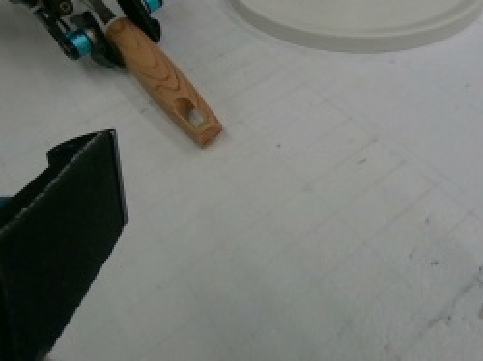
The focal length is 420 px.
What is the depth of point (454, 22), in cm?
27.6
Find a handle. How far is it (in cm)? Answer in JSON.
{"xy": [169, 87], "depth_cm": 23.8}
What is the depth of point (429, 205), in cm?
19.4
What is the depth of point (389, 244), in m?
0.182
